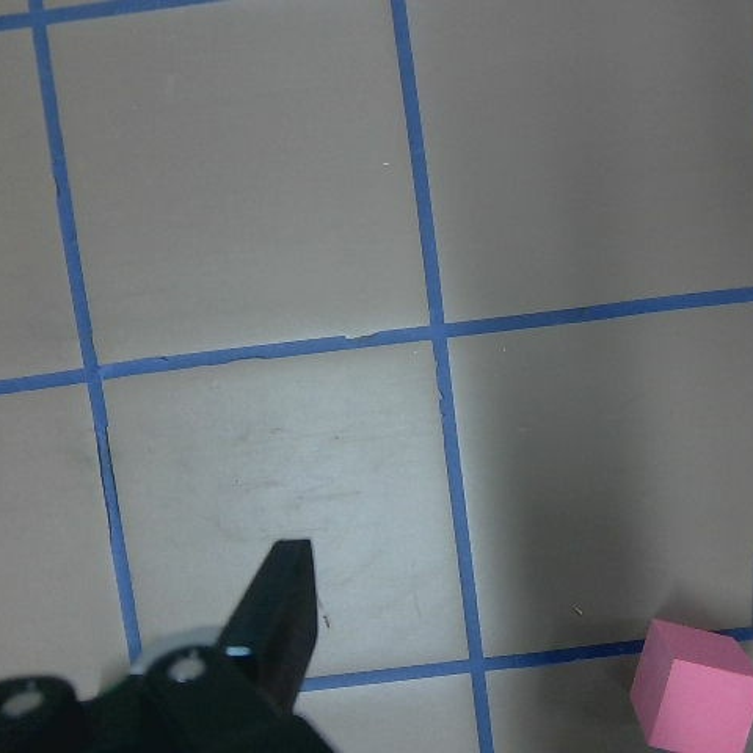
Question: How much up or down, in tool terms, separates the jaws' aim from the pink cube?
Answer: down 8.2 inches

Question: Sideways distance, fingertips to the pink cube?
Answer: right 4.6 inches

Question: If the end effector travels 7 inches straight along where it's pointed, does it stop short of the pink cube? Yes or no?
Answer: yes

